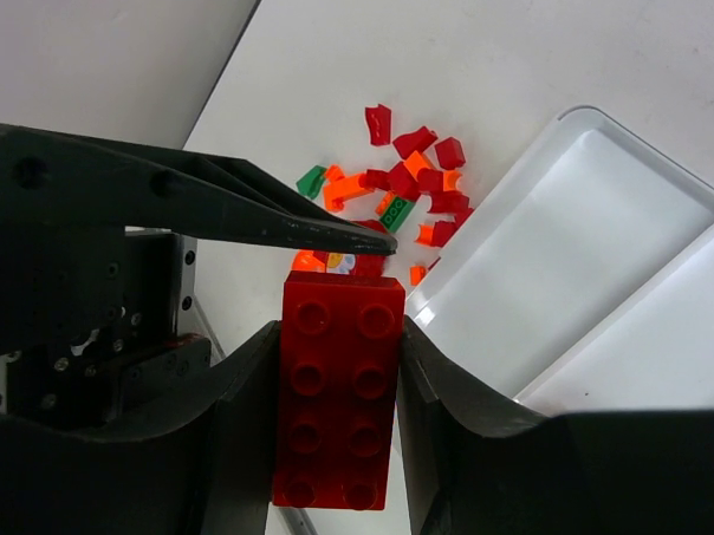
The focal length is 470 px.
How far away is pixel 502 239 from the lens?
1.123 feet

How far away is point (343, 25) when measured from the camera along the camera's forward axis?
458 mm

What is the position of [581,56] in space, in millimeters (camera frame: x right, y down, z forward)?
(154, -146, 319)

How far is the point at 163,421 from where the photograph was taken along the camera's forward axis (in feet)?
0.232

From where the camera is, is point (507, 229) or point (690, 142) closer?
point (690, 142)

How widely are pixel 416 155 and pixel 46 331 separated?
30.2 centimetres

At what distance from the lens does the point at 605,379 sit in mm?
294

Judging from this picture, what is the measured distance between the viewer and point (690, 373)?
0.872 feet

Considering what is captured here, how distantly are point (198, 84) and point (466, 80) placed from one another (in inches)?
17.99

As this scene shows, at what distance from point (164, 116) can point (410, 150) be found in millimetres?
460

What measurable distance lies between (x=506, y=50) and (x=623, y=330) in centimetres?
22.0

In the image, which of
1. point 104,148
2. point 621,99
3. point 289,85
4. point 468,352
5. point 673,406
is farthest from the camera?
point 289,85

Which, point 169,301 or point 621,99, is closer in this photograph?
point 169,301

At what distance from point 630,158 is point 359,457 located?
0.267 m

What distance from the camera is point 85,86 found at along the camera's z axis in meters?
0.588

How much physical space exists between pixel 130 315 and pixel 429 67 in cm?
32.2

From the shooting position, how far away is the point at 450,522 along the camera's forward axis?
65 millimetres

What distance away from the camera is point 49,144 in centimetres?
11.3

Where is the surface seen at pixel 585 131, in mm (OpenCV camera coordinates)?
(152, -90, 308)

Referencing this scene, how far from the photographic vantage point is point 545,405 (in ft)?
1.037

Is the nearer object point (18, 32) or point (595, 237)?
point (595, 237)

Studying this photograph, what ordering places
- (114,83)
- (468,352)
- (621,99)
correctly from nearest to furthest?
(621,99) < (468,352) < (114,83)

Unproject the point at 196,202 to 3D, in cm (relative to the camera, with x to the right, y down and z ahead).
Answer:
(-4.8, -1.9, 13.9)
